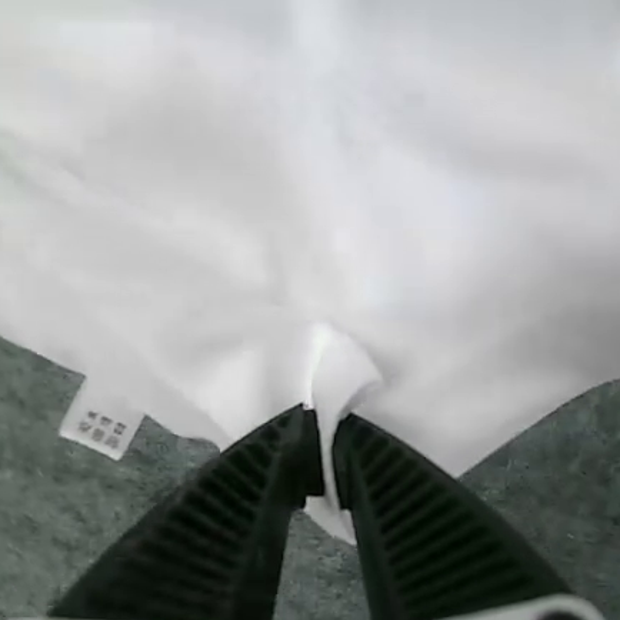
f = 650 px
How far off is the small label from whoever took this picture (centimetres)?

19.1 cm.

Is the small label more than 4 cm in width? (Y/N)

N.

